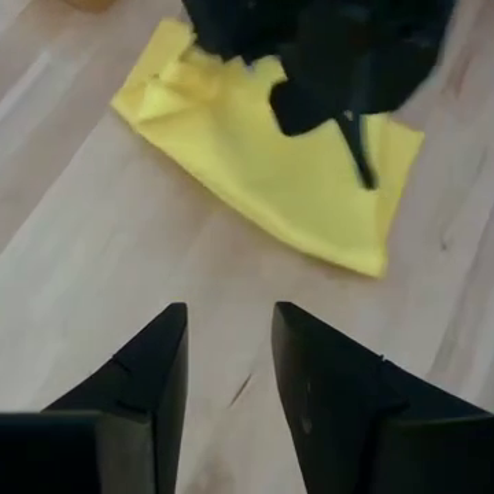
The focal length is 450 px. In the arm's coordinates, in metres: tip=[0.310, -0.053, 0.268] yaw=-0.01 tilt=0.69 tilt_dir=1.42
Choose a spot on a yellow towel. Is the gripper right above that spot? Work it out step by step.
Yellow towel: pixel (191, 100)
Going straight down, the gripper lands at: (160, 382)
Error right in the picture ≈ 0.024 m
Error up in the picture ≈ 0.261 m
Picture right, in the arm's axes = (cos(yaw), sin(yaw)) = (cos(-0.01), sin(-0.01)) = (1.000, -0.010)
Picture up, in the arm's axes = (-sin(yaw), cos(yaw)) = (0.010, 1.000)
Move = error right × picture right + error up × picture up = 0.024 × (1.000, -0.010) + 0.261 × (0.010, 1.000) = (0.027, 0.261) m
New position = tip + move = (0.310, -0.053) + (0.027, 0.261) = (0.337, 0.208) m
Distance to move = √(0.027² + 0.261²) = 0.262 m
Lined up (within 0.02 m)? 0.262 ≥ 0.02, so no
